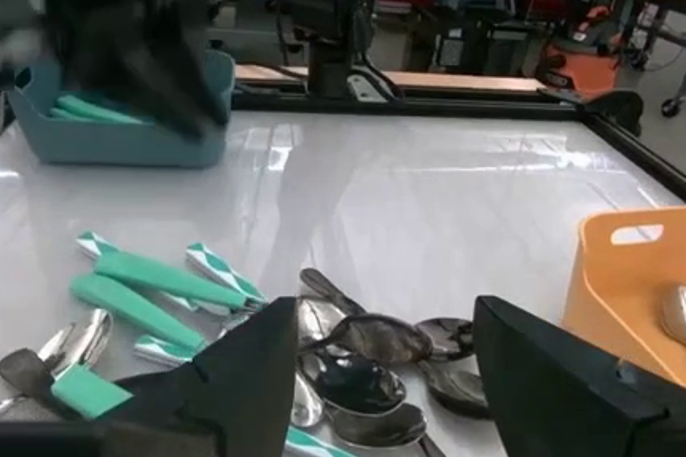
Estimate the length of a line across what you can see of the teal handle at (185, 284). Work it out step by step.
Real span ≈ 11.1 cm
Edge pixels: (98, 259), (248, 302)
Span in pixels = √((248 - 98)² + (302 - 259)²) = 156 px
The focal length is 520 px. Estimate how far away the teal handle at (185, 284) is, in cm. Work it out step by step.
Depth = focal length · real span / span in pixels = 520 · 11.1 / 156 = 37.0 cm
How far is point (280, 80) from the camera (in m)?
0.691
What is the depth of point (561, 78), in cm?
296.6
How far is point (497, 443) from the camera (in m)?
0.287
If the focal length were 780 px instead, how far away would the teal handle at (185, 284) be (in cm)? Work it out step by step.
Depth = focal length · real span / span in pixels = 780 · 11.1 / 156 = 55.5 cm
